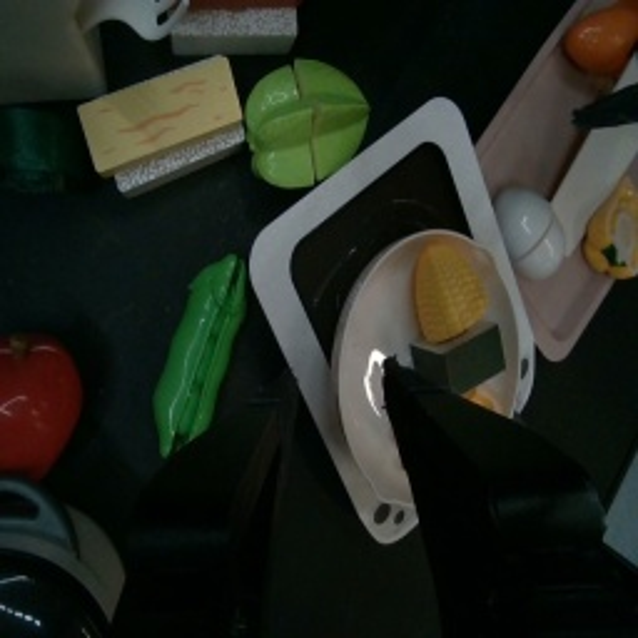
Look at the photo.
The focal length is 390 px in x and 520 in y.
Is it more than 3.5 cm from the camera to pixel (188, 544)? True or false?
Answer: True
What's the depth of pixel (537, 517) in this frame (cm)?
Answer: 7.1
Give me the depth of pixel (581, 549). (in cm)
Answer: 7.2
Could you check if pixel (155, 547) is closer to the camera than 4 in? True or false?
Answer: True
